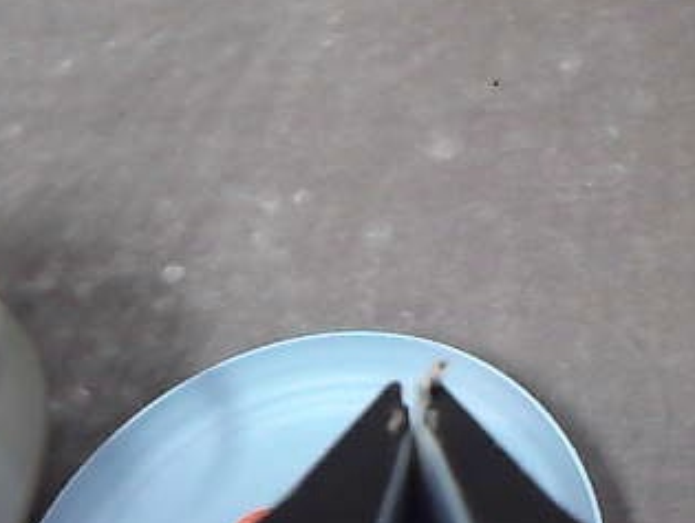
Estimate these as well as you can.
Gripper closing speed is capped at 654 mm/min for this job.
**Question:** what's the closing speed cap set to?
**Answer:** 654 mm/min

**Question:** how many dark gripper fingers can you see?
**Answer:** Two fingers

**Question:** Please determine whether the spot at (78, 82) is closer to the camera than the spot at (56, 484). Yes or no?
**Answer:** No

**Question:** How far off is the spot at (133, 310) from whoever took this picture? Roughly is fine.
**Answer:** About 47 centimetres

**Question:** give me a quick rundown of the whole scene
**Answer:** A light blue round dish sits at the bottom of the view on a worn grey-brown surface with pale specks. The black gripper is over the dish, with a bit of something orange-red showing beside it. A pale rounded object is cut off at the left edge.

**Question:** What's the distance between the spot at (7, 164) and the blue plate at (199, 473)? Roughly is fine.
**Answer:** About 28 centimetres

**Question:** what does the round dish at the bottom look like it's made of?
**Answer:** It looks like smooth plastic, though it could be a glazed material.

